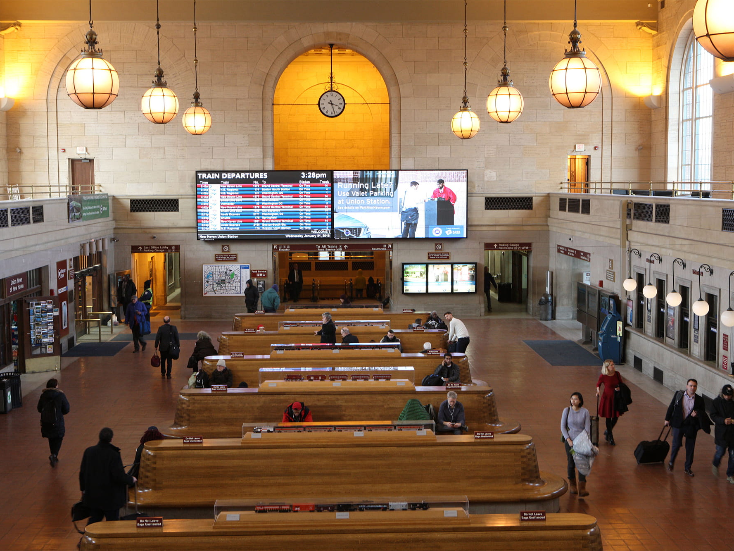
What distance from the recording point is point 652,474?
414 inches

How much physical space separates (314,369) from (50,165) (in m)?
15.5

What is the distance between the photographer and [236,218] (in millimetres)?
23351

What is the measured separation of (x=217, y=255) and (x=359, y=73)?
11.6 metres

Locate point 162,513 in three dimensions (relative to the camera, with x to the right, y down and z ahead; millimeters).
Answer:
(-2188, 2551, 8251)

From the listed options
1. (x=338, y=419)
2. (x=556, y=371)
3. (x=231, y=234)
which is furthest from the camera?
(x=231, y=234)

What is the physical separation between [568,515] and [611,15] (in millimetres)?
20732

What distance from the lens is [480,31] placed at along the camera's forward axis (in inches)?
943

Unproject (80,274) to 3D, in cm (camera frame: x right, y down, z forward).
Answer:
(-786, -3, 2106)

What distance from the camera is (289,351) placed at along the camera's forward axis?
525 inches

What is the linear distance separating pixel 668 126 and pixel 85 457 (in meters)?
20.7

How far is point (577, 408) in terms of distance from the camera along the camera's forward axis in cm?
950

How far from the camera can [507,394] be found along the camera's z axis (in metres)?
14.8

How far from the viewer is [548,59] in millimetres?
24201

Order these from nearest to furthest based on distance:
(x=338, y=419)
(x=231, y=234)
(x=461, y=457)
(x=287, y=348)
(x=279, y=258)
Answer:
(x=461, y=457)
(x=338, y=419)
(x=287, y=348)
(x=231, y=234)
(x=279, y=258)

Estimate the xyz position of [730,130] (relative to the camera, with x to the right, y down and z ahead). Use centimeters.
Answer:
(906, -361, 1935)

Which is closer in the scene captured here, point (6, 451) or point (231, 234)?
point (6, 451)

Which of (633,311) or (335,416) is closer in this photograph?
(335,416)

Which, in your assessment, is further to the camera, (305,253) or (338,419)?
(305,253)

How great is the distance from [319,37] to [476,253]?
8312 mm

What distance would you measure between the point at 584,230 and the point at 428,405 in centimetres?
1147

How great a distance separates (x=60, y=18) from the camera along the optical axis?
23248mm

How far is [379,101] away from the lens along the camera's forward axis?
104 ft
